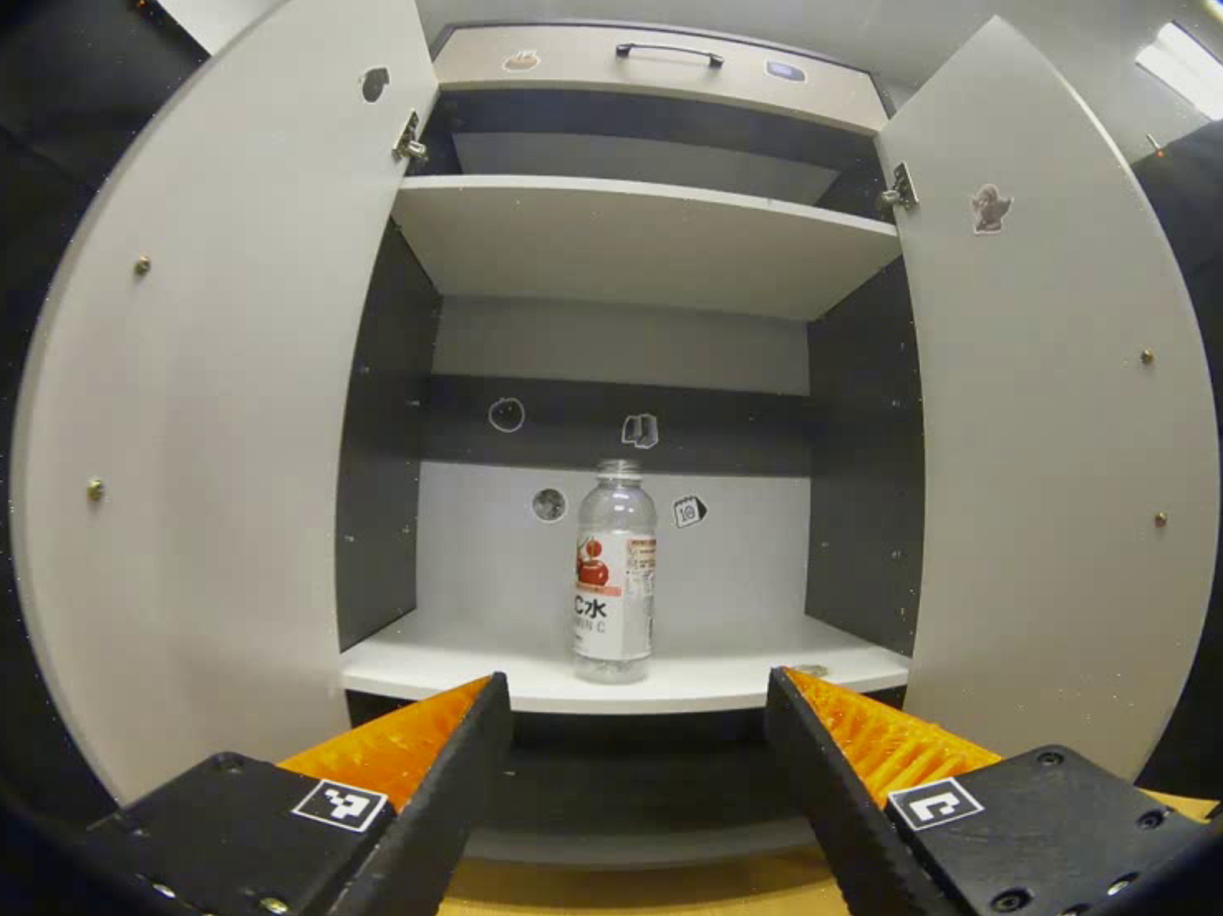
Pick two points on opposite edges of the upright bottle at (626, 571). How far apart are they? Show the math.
Real span ≈ 5.8 cm
Opposite edges: (573, 570), (655, 573)
Span in pixels = √((655 − 573)² + (573 − 570)²) = 82 px
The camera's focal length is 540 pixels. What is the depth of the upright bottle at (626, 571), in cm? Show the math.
Depth = focal length × real span / span in pixels = 540 × 5.8 / 82 = 38.2 cm
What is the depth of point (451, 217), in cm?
40.3
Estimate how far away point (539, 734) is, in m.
0.552
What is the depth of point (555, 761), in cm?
51.1
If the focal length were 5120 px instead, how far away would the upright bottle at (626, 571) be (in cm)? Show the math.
Depth = focal length × real span / span in pixels = 5120 × 5.8 / 82 = 362.1 cm
